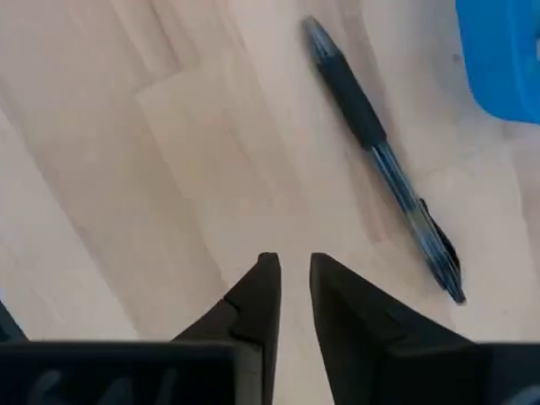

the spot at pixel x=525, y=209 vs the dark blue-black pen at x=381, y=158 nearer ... the dark blue-black pen at x=381, y=158
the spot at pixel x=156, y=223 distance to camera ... 0.15 m
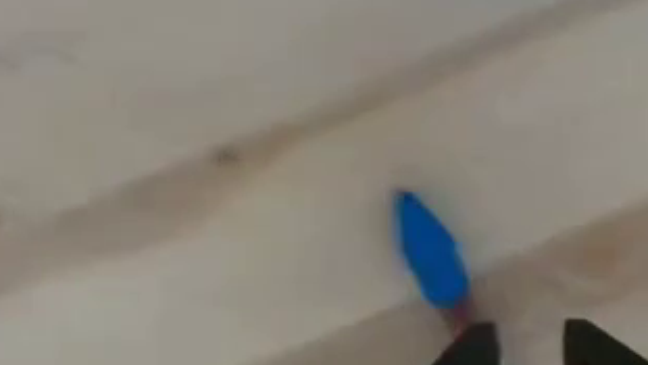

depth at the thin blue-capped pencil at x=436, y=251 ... 0.14 m
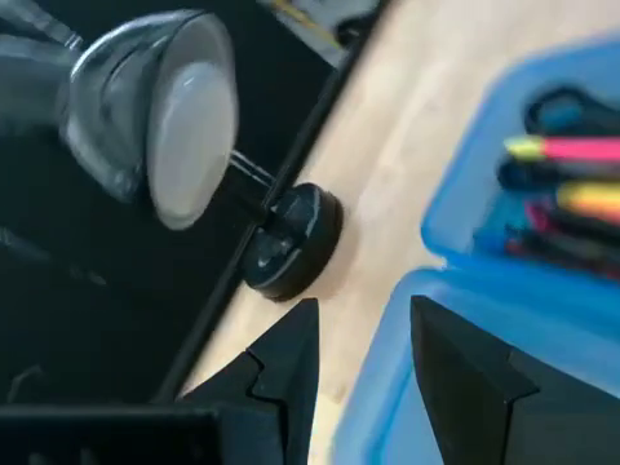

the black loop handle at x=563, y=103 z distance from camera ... 0.24 m
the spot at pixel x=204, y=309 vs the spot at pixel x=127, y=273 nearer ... the spot at pixel x=204, y=309
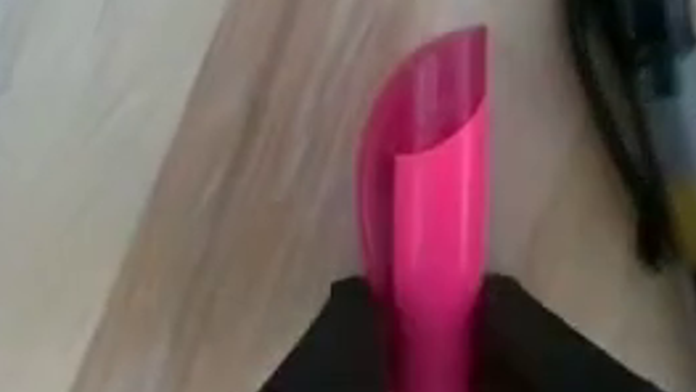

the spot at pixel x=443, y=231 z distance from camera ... 0.09 m
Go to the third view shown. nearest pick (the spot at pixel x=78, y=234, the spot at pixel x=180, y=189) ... the spot at pixel x=180, y=189
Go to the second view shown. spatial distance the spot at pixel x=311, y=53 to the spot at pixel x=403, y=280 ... 0.05 m
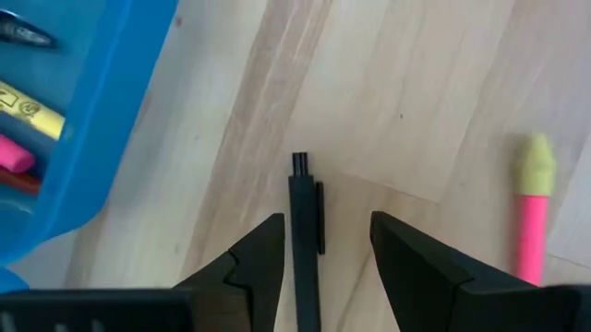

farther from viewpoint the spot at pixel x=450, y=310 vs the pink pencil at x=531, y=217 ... the pink pencil at x=531, y=217
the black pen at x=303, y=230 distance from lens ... 0.12 m
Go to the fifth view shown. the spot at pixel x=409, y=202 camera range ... 0.12 m
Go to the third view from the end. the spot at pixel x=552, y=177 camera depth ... 0.23 m
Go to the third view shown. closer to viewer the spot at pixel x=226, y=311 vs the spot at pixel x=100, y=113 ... the spot at pixel x=100, y=113
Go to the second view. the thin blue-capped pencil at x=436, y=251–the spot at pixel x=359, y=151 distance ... 0.03 m
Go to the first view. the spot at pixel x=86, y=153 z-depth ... 0.14 m
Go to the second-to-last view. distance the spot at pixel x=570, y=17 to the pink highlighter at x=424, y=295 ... 0.03 m
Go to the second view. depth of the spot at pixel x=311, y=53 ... 0.14 m
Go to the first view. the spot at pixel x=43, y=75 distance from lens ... 0.13 m
